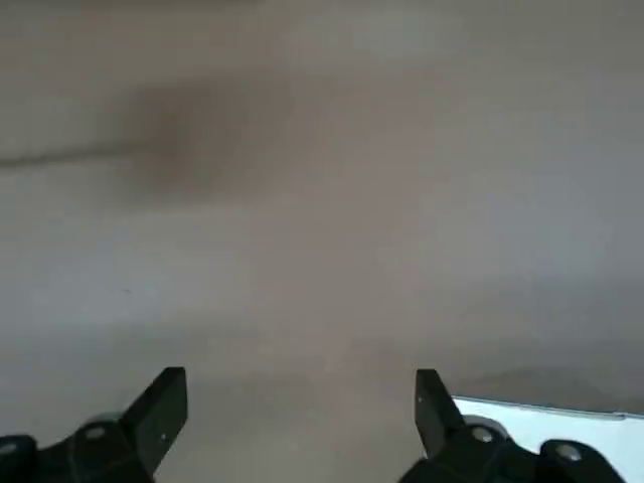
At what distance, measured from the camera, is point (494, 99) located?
0.345 m

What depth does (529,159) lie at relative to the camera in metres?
0.338

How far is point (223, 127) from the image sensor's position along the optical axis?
0.359 metres

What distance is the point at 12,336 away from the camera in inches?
13.76

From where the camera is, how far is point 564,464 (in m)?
0.085

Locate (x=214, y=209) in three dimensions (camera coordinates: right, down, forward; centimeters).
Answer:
(-9.8, -3.4, 35.1)

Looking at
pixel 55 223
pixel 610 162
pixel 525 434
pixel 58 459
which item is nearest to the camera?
pixel 58 459

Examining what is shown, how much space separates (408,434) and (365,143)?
0.252 metres

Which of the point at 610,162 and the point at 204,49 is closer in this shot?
the point at 610,162

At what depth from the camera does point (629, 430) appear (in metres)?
0.300

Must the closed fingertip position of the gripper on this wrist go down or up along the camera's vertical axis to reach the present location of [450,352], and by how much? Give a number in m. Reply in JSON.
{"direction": "down", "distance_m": 0.038}

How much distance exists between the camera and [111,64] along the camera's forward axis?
0.370 meters

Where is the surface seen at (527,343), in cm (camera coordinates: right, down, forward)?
(16.9, 8.0, 32.2)

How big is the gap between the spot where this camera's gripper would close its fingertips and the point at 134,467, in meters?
0.085

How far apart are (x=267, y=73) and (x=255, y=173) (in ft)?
0.313

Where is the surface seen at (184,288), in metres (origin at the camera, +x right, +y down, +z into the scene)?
(-0.123, 0.036, 0.345)

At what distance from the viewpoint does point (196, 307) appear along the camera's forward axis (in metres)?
0.343

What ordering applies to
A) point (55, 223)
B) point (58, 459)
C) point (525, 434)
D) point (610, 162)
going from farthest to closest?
point (55, 223)
point (610, 162)
point (525, 434)
point (58, 459)

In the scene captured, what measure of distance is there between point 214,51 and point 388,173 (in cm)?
20.1

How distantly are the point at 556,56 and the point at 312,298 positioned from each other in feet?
1.002

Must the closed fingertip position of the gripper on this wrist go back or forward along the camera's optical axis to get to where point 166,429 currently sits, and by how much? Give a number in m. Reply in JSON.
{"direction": "back", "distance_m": 0.034}

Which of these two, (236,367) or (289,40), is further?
(289,40)

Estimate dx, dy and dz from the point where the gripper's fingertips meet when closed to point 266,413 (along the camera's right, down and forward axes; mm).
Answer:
(-41, 90, 174)

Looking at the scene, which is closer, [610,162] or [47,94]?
[610,162]

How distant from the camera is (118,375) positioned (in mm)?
341

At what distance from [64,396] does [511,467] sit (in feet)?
1.242

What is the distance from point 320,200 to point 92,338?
0.238 meters
